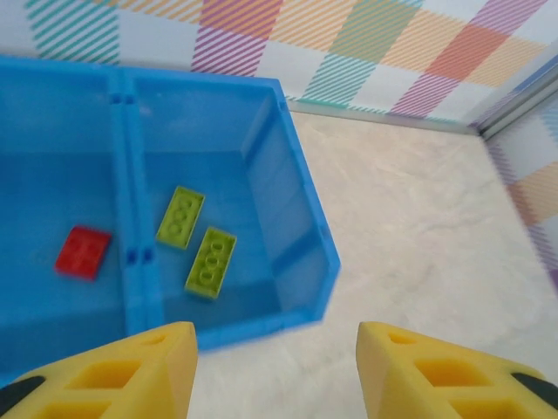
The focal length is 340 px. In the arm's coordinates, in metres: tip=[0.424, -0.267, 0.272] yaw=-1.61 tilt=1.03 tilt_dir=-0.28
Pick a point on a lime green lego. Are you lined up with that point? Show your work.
Lime green lego: at (206, 277)
Going straight down, the gripper lands at: (168, 388)
Gap right in the image ≈ 0.020 m
Gap up in the image ≈ 0.096 m
Image right, in the arm's axes = (cos(yaw), sin(yaw)) = (cos(-1.61), sin(-1.61)) = (-0.039, -0.999)
Image up, in the arm's axes = (-sin(yaw), cos(yaw)) = (0.999, -0.039)
Move = gap right × image right + gap up × image up = 0.020 × (-0.039, -0.999) + 0.096 × (0.999, -0.039) = (0.095, -0.024) m
New position = tip + move = (0.424, -0.267) + (0.095, -0.024) = (0.519, -0.291) m
Length of the move = √(0.095² + (-0.024)²) = 0.098 m
Lined up (within 0.02 m)? 0.098 ≥ 0.02, so no
